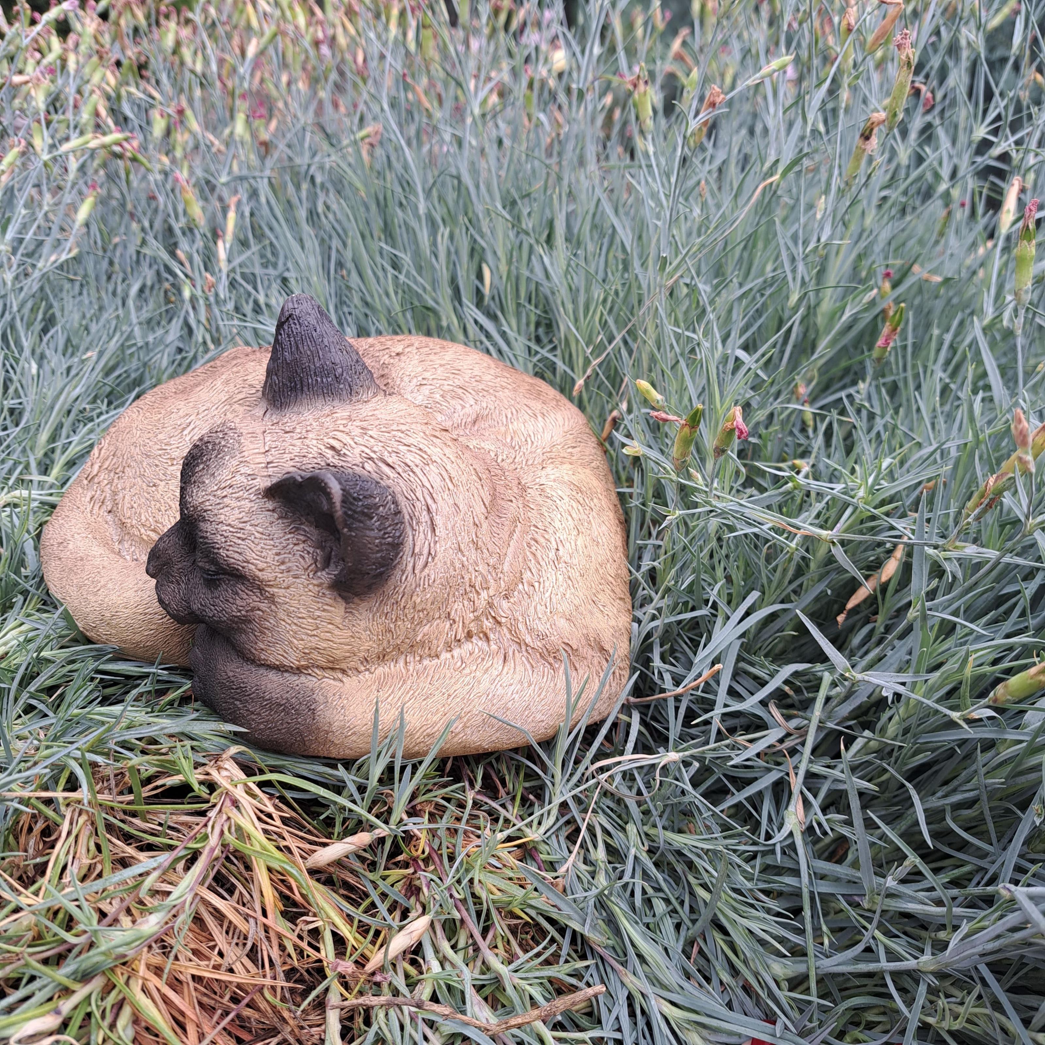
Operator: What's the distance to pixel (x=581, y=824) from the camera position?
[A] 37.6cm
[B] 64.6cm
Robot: [A]
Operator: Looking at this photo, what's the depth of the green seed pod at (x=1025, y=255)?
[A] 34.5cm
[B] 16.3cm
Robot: [A]
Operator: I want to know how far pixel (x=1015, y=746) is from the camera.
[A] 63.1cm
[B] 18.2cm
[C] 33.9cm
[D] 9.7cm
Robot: [C]
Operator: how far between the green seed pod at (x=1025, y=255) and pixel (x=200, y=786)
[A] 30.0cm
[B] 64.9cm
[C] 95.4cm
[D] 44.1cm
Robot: [A]
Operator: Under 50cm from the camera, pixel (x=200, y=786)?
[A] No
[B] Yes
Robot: [B]
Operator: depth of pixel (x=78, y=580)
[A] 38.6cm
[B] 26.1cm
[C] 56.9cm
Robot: [A]
